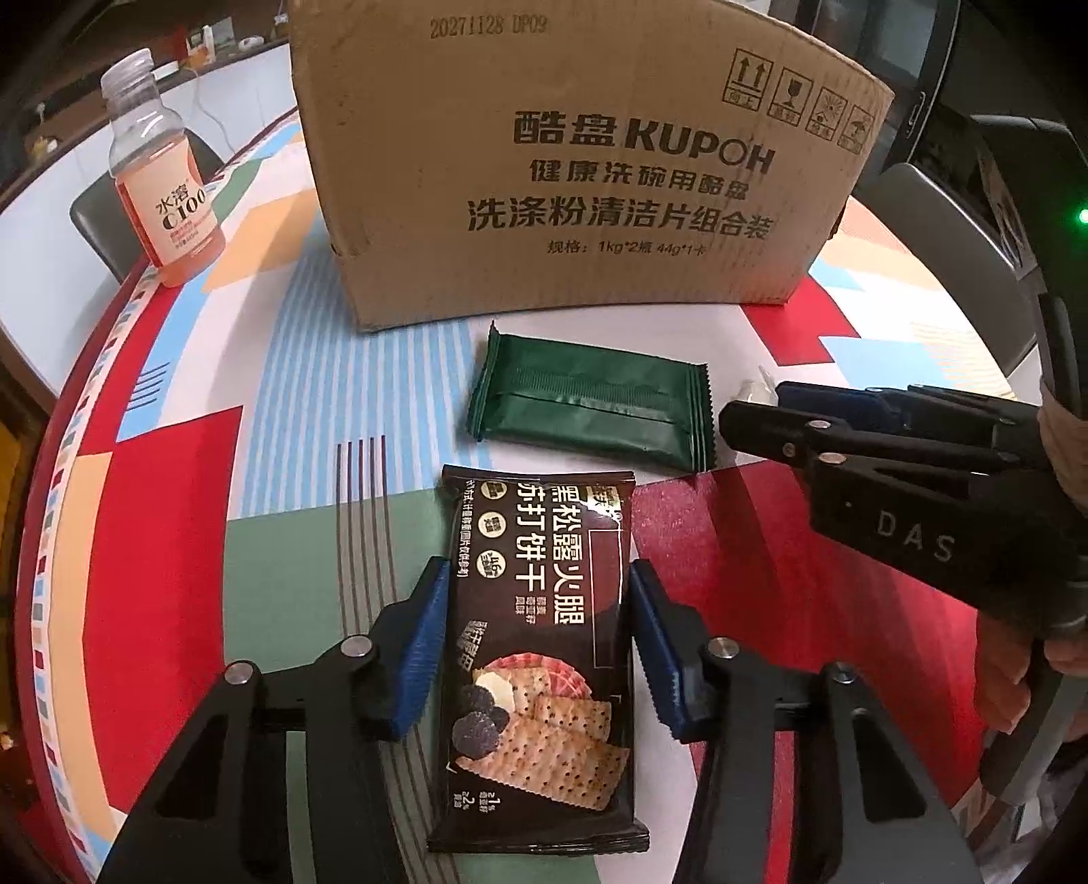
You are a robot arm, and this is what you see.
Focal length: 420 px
Query: Suppose a radar at the camera lens pinged once. Would the echo off the dark green snack packet at (591, 409) arrive after the echo off the black cracker packet at (540, 653)?
Result: yes
Query: In a depth map coloured red for near and blue for far, would the dark green snack packet at (591, 409) be bluer than the black cracker packet at (540, 653)?
Result: yes
Query: With a dark bar growing down from the image's top, would the dark green snack packet at (591, 409) stay uncovered longer than the black cracker packet at (540, 653)?
Result: no
